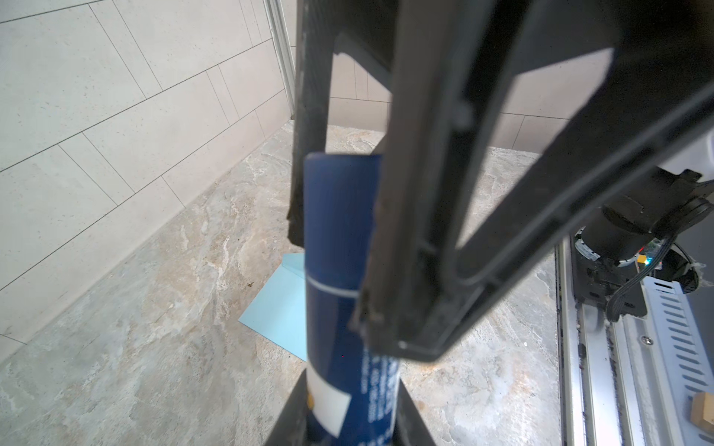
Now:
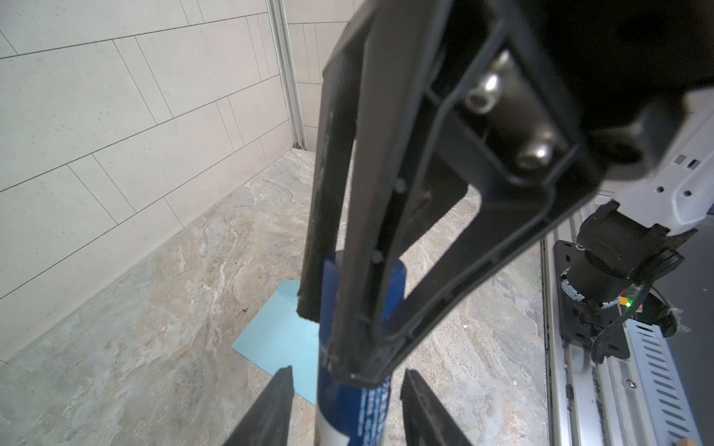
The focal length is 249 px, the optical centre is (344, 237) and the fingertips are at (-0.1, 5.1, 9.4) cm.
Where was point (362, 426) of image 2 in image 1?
[367, 378]
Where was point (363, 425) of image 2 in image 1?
[369, 377]
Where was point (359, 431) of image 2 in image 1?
[364, 386]
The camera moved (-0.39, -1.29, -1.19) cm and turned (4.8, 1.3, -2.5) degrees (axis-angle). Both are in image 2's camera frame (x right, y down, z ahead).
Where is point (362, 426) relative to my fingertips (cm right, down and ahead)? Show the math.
Same point in image 1: (367, 378)
Lens distortion: small, but non-square pixels can throw off triangulation
Depth by eye ≈ 8.4 cm
Right of the camera ≈ 0.6 cm
Down from the camera ≈ 6.0 cm
From the fingertips = (right, down, depth) - fingertips = (0.6, 6.0, 8.4) - (-0.1, 5.1, 9.4) = (0.7, 0.9, -1.0) cm
Between the fingers? yes
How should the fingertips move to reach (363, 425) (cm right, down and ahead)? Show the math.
Same point in image 1: (369, 377)
Lens distortion: small, but non-square pixels can throw off triangulation
Depth by eye ≈ 8.4 cm
Right of the camera ≈ 0.7 cm
Down from the camera ≈ 5.9 cm
From the fingertips = (right, down, depth) - fingertips = (0.7, 5.9, 8.4) - (-0.1, 5.1, 9.4) = (0.8, 0.8, -1.0) cm
Between the fingers? yes
